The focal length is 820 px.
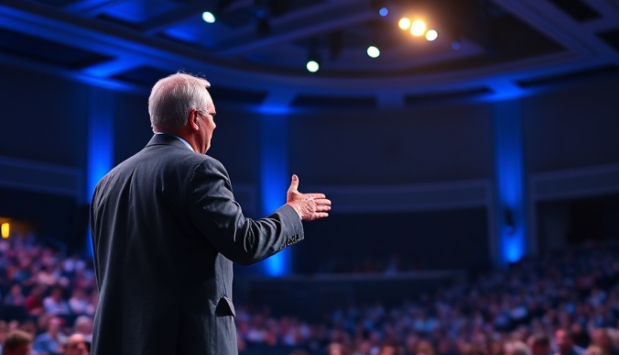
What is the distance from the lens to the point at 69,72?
1496 centimetres

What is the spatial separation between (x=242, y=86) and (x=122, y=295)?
47.4 feet

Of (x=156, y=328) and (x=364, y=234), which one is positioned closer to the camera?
(x=156, y=328)

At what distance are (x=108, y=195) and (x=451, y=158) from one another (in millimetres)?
16615

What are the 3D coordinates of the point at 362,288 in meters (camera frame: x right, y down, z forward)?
(1.10, 2.32, 17.12)

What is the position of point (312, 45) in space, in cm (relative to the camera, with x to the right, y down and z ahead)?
(6, -245, 1525)

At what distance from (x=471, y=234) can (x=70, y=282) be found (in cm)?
925

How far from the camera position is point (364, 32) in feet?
52.4

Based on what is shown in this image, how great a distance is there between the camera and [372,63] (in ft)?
54.9

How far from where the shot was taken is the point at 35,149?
15.5 meters

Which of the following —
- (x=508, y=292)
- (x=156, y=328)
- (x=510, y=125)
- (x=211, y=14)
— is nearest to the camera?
(x=156, y=328)

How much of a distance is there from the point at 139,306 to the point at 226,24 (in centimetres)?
1287

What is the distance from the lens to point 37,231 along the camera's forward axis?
601 inches

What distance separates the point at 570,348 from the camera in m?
6.69

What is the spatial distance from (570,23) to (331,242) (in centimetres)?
775

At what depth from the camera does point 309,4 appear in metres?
13.4

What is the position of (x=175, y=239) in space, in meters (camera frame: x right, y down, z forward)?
(-0.31, 0.14, 1.88)

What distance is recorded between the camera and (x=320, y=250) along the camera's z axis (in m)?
18.6

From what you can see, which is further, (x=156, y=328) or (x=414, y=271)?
(x=414, y=271)

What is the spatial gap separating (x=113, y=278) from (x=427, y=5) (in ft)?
35.5

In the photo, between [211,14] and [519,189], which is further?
[519,189]

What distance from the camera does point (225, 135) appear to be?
58.8 feet

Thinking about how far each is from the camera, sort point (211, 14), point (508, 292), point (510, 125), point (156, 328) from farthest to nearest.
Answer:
point (510, 125), point (508, 292), point (211, 14), point (156, 328)
